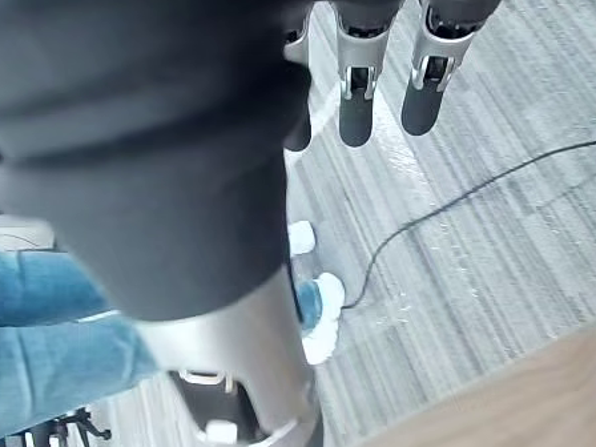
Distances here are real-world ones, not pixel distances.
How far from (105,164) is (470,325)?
2.571ft

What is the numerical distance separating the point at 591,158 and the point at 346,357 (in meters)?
0.649

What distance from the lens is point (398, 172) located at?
2.823ft

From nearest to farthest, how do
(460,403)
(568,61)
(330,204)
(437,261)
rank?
(460,403), (568,61), (437,261), (330,204)

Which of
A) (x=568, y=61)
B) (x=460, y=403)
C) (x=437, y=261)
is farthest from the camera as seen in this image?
(x=437, y=261)

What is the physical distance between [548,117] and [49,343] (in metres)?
0.886

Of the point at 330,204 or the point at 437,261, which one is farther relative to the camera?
the point at 330,204

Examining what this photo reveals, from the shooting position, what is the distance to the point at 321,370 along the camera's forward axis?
1.040 metres

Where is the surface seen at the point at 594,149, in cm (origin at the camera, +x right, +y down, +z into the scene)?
(43.5, -10.9, 58.7)

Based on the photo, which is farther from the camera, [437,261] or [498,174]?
[437,261]

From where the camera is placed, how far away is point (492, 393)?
0.345 meters

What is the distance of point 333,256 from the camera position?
1.009 m

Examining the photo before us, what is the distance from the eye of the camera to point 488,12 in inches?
4.41

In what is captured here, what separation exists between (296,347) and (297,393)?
0.011 m

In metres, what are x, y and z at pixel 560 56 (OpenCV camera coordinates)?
(0.409, -0.260, 0.627)

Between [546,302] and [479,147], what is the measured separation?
28.9cm

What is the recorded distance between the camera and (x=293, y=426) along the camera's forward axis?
8.0 cm

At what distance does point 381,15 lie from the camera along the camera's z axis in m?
0.124

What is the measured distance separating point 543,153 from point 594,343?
0.986ft

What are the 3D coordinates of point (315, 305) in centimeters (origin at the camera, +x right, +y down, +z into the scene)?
(4.4, 20.7, 101.5)

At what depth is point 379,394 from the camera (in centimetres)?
88.8

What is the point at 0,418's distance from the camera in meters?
0.609

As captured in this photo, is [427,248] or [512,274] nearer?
[512,274]
